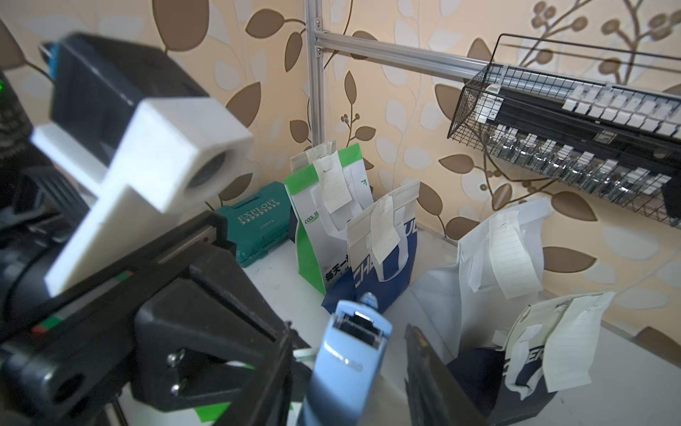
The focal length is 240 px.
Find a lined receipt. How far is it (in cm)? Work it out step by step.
Location: (509, 256)
Edges: (490, 261), (526, 249)
Apparent size = sqrt((526 - 490)^2 + (261 - 249)^2) = 38 px
Physical size ≈ 7.0 cm
Depth = focal length * physical size / apparent size = 240 * 7.0 / 38 = 44.2 cm
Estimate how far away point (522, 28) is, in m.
0.42
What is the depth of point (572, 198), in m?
0.50
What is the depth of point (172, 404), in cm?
11.5
